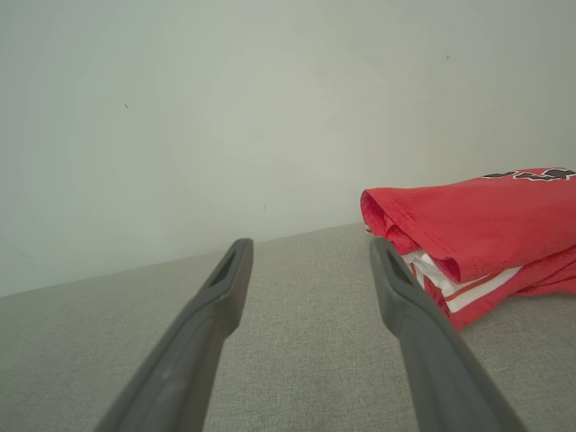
Quick one: depth of point (184, 119) in metres?
Answer:
0.50
For the log: distance between point (482, 266) and point (537, 75) in metres?
Answer:
0.42
Find the depth of point (482, 266). Answer in metres.
Answer:
0.18
how far is it point (184, 119) to point (48, 270)
Answer in metres.
Answer:
0.44
distance from camera to point (279, 43) in metres?
Answer:
0.44
Checking: how far is point (243, 399) from point (174, 111) in metres?
Answer:
0.44
distance from camera to point (243, 399) in metres?
Answer:
0.20
